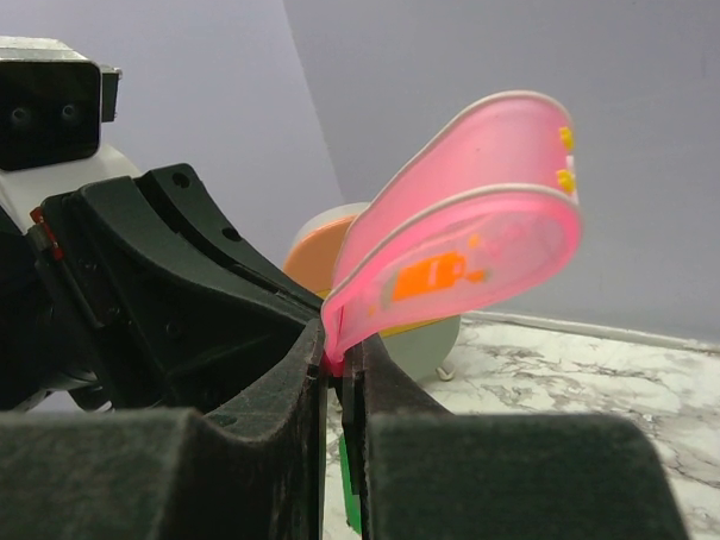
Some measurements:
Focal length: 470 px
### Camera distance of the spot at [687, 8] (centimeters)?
47.6cm, roughly.

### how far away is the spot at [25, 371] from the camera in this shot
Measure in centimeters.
About 19.4cm.

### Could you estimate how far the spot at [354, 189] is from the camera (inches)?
It's roughly 38.4in from the lens.

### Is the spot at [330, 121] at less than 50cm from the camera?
No

